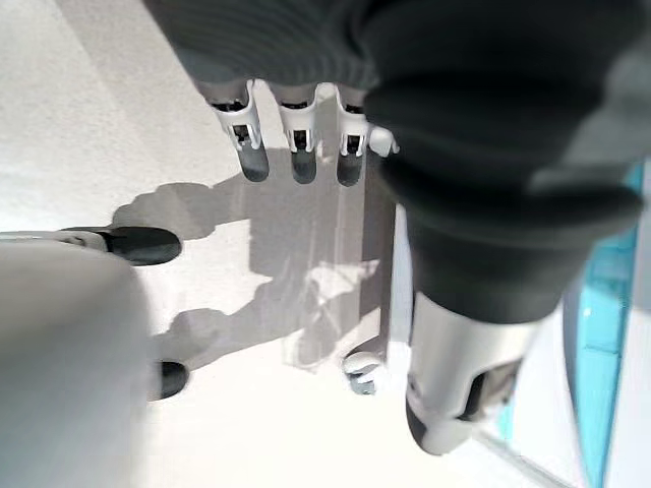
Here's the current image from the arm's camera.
<question>Please determine how far apart pixel x=238, y=216 and pixel x=74, y=207 are. (Unit: cm) Number only.</question>
<answer>25.5</answer>
<question>Please determine how far apart pixel x=165, y=352 and pixel x=125, y=48 are. (Unit: cm) Number only.</question>
<answer>52.0</answer>
<question>Please determine how far apart pixel x=362, y=210 and pixel x=305, y=259 are. (Unit: cm) Number only.</question>
<answer>17.5</answer>
<question>Camera distance of pixel x=305, y=259, in cm? Number only.</question>
<answer>68.2</answer>
